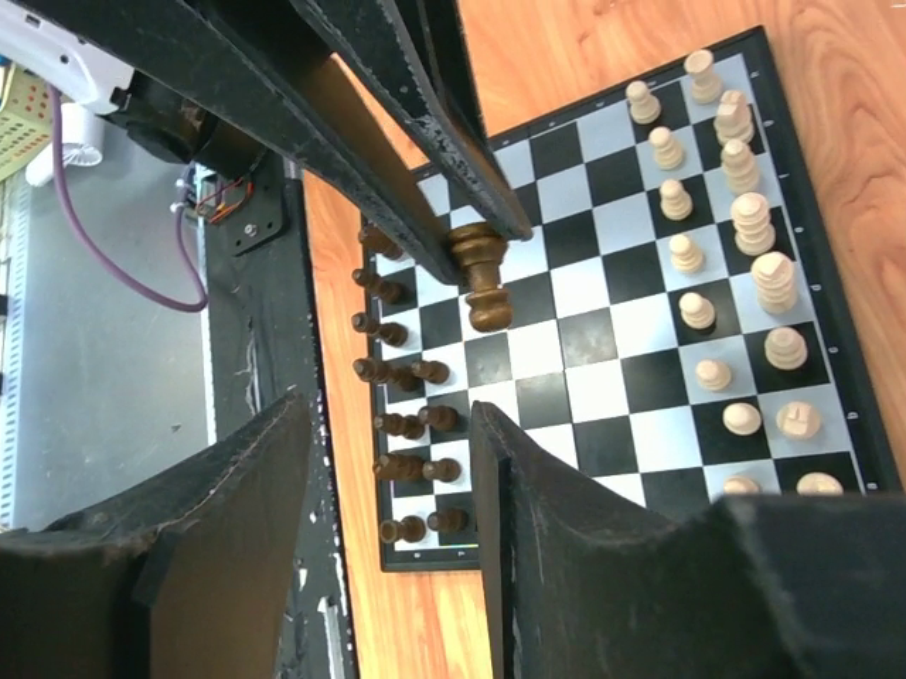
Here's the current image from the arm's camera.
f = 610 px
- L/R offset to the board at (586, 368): 10.6 centimetres to the right.
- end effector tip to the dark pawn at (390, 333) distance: 26.7 centimetres.
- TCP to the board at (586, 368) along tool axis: 12.8 centimetres.
